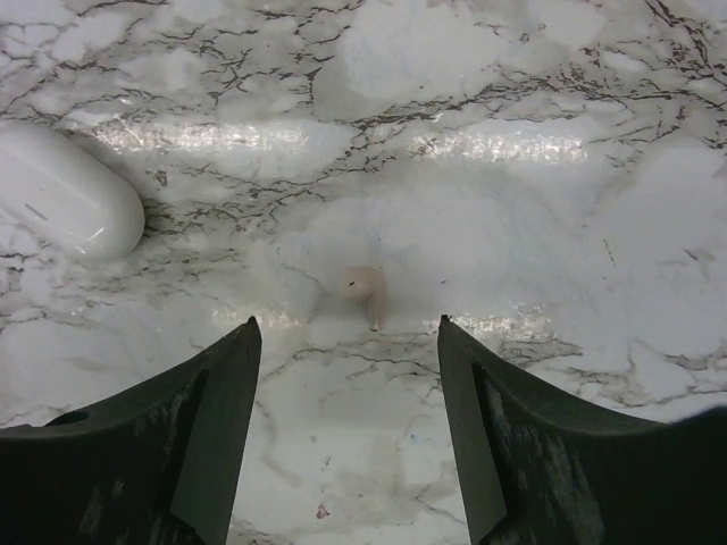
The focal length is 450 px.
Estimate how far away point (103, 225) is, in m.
0.177
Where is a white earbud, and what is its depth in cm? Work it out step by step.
Location: (361, 283)
Opposite edges: (348, 298), (384, 298)
Size in the image = 384 − 348 = 36 px
True size ≈ 1.7 cm
Distance from the camera = focal length × true size ÷ size in the image = 450 × 1.7 ÷ 36 = 21.2 cm
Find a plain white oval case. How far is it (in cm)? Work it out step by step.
Location: (59, 192)
Opposite edges: (35, 231), (88, 156)
Size in the image = √((88 − 35)² + (231 − 156)²) = 92 px
True size ≈ 3.7 cm
Distance from the camera = focal length × true size ÷ size in the image = 450 × 3.7 ÷ 92 = 18.1 cm
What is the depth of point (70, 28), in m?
0.183
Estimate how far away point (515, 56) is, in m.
0.183
